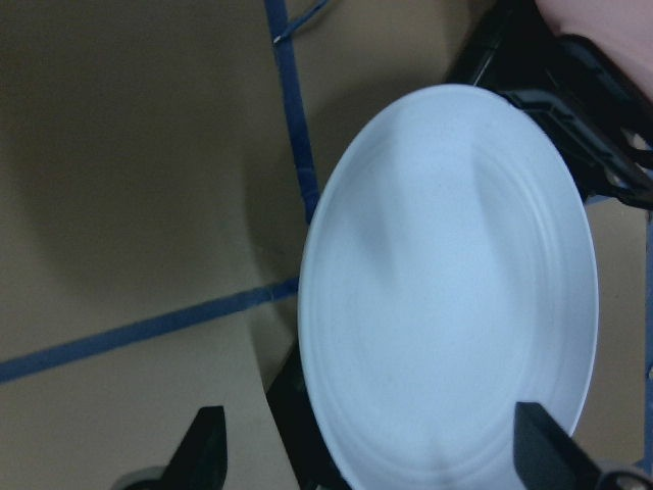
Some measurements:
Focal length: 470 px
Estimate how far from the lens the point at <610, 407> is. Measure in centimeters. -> 36.6 cm
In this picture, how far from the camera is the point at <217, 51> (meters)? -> 0.219 m
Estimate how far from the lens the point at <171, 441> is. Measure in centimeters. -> 24.9 cm
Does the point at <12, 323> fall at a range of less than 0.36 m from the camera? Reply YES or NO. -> YES
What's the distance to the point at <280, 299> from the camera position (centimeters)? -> 25.3 cm
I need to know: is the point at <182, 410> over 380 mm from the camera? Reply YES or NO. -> NO
